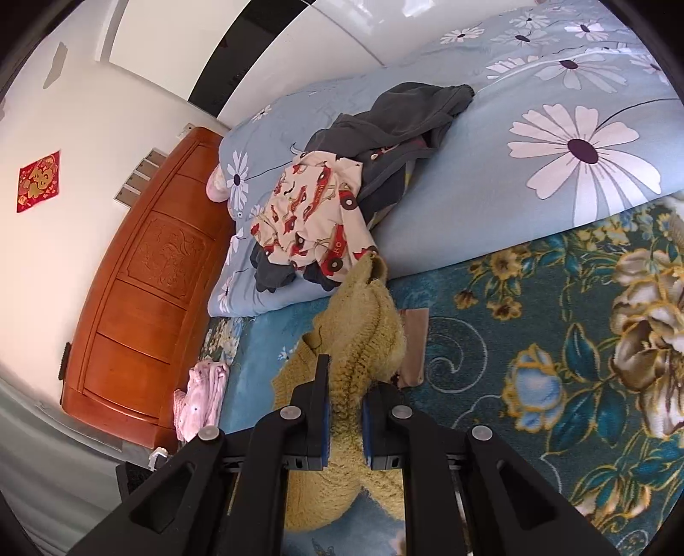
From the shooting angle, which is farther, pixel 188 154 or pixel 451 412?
pixel 188 154

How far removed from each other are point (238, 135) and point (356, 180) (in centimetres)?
87.6

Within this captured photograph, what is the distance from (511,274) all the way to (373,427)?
0.901ft

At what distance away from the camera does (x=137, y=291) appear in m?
0.924

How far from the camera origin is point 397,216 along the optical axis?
0.393m

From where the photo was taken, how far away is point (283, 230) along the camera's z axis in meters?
0.516

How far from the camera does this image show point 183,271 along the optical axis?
1.093 m

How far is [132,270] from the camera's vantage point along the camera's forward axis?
0.927m

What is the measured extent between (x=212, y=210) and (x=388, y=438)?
144.4 cm

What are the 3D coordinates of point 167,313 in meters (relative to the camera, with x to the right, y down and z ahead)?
(-0.790, 0.090, 1.009)

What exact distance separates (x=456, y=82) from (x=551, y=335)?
62.8 cm

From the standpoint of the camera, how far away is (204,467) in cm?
5.3

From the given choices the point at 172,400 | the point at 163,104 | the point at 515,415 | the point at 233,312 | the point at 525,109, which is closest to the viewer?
the point at 515,415

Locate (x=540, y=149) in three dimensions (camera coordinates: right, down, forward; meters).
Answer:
(0.251, -0.180, 0.220)

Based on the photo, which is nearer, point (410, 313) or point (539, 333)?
point (539, 333)

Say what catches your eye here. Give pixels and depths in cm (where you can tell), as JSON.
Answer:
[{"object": "sweater", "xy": [359, 338]}, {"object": "light-blue daisy duvet", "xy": [556, 141]}, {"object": "small brown card", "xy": [415, 347], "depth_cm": 32.6}, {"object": "wooden headboard", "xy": [145, 300], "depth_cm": 94.5}]

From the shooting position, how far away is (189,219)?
114.6cm

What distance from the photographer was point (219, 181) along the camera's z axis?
1.083 metres
